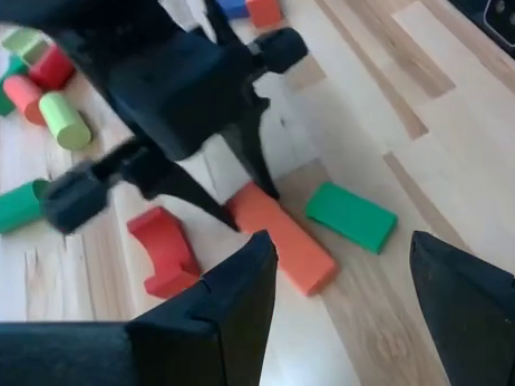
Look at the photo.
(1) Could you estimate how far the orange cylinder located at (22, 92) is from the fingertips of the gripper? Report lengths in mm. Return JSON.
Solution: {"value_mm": 415}
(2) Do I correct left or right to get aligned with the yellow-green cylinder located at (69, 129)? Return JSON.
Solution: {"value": "left"}
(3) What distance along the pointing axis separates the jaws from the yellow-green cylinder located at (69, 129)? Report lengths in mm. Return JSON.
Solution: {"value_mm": 236}
